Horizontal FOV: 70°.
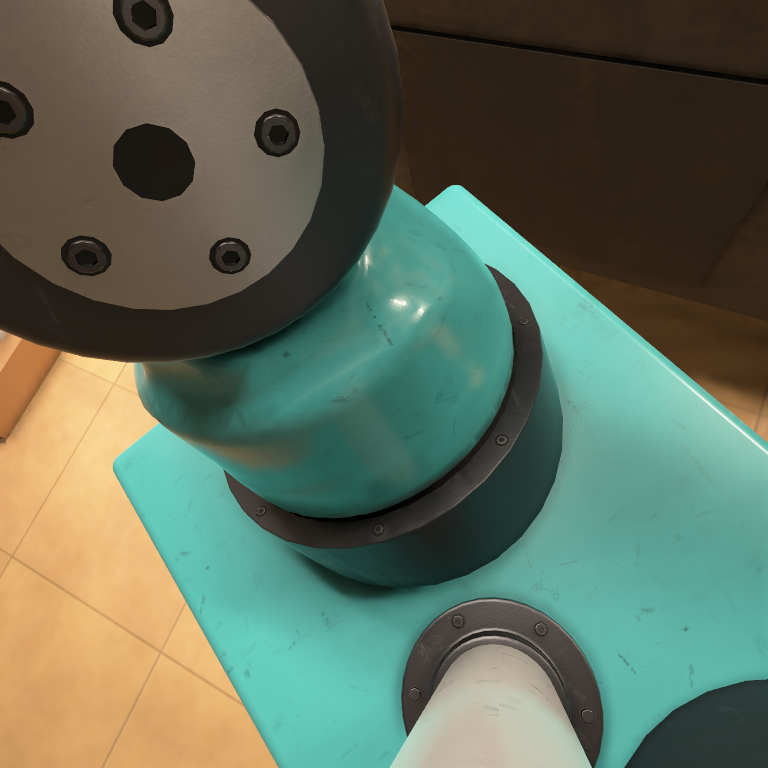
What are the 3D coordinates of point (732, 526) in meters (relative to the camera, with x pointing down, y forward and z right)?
(0.067, 0.256, 0.164)

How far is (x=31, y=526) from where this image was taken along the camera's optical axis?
127.1cm

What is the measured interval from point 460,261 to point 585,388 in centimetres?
12.5

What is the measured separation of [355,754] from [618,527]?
0.543ft

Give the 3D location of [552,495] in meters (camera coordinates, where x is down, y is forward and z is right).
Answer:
(0.057, 0.277, 0.086)

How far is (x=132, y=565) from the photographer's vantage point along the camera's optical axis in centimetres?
118.8

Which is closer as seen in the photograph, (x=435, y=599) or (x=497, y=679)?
(x=497, y=679)

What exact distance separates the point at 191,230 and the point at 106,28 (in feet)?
0.14

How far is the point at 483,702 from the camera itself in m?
0.13

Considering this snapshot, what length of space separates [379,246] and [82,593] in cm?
130.7

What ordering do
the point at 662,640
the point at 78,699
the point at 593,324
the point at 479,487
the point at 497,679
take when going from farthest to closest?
1. the point at 78,699
2. the point at 593,324
3. the point at 662,640
4. the point at 479,487
5. the point at 497,679

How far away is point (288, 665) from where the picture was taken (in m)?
0.28

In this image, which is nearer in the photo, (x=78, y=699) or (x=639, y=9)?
(x=639, y=9)

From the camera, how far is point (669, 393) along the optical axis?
28.2 centimetres

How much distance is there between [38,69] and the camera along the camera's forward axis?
0.342 ft

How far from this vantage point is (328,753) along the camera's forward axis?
259mm

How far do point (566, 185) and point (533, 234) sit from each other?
0.16 metres

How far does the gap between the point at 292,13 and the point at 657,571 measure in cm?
26.4

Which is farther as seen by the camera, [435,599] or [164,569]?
[164,569]

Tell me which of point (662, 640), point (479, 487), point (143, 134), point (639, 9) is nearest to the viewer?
point (143, 134)

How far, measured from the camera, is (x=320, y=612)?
0.28 metres

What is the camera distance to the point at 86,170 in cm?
11.8

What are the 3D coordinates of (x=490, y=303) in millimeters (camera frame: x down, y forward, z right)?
(-32, 218, 43)
